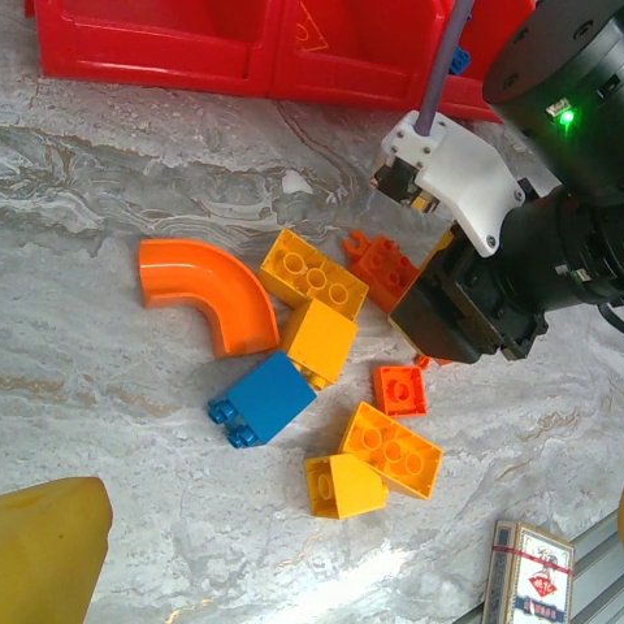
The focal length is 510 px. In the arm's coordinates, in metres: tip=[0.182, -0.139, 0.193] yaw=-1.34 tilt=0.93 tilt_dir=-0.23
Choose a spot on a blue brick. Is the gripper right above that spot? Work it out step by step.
Blue brick: pixel (265, 399)
Going straight down, the gripper lands at: (163, 500)
Offset right in the picture ~ 0.037 m
Offset up in the picture ~ 0.047 m
Picture right, in the arm's axes = (cos(yaw), sin(yaw)) = (cos(-1.34), sin(-1.34)) = (0.229, -0.973)
Picture up, in the arm's axes = (-sin(yaw), cos(yaw)) = (0.973, 0.229)
Move = offset right * picture right + offset up * picture up = 0.037 * (0.229, -0.973) + 0.047 * (0.973, 0.229) = (0.054, -0.025) m
Goal = tip + move = (0.182, -0.139) + (0.054, -0.025) = (0.236, -0.164) m
Length of the move = sqrt(0.054**2 + (-0.025)**2) = 0.060 m
Lined up (within 0.02 m)? 0.060 >= 0.02, so no
